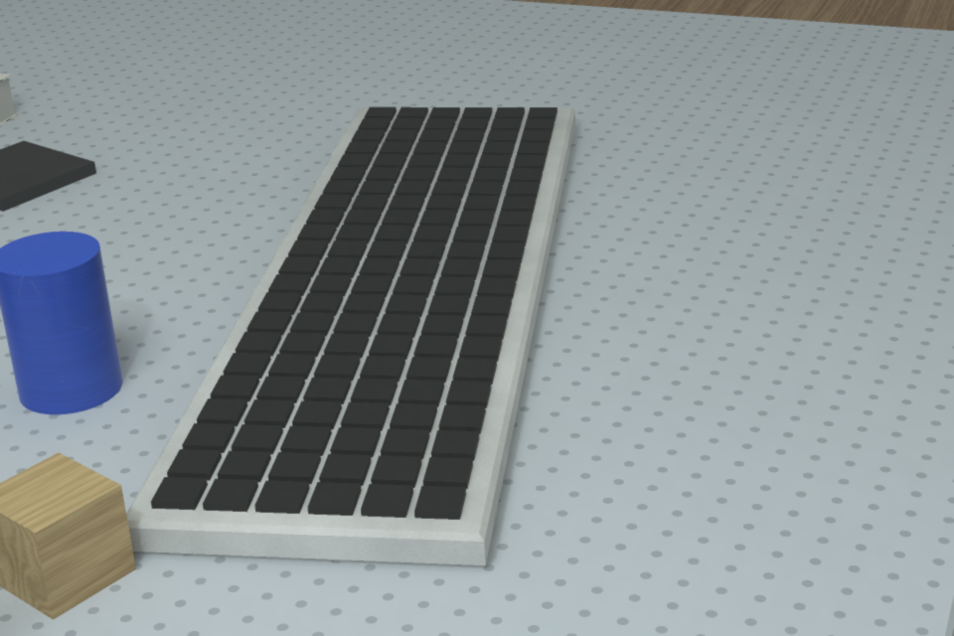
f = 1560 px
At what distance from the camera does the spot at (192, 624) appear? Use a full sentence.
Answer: The spot at (192, 624) is at a depth of 51.8 centimetres.
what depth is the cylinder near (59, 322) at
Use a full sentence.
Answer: The cylinder near (59, 322) is at a depth of 62.8 centimetres.
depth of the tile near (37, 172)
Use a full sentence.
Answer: Measured from the camera, the tile near (37, 172) is 87.5 centimetres away.
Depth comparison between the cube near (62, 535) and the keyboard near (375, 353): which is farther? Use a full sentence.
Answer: From the camera's viewpoint, the farther of the cube near (62, 535) and the keyboard near (375, 353) is the keyboard.
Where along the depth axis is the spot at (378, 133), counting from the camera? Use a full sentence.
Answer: The range from the camera to the spot at (378, 133) is 87.9 centimetres.
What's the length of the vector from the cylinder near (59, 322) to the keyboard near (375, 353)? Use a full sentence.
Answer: Taking depth into account, the cylinder near (59, 322) and the keyboard near (375, 353) are 12.8 centimetres apart.
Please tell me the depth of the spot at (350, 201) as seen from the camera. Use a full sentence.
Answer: Looking through the camera, the spot at (350, 201) is about 79.8 centimetres away.
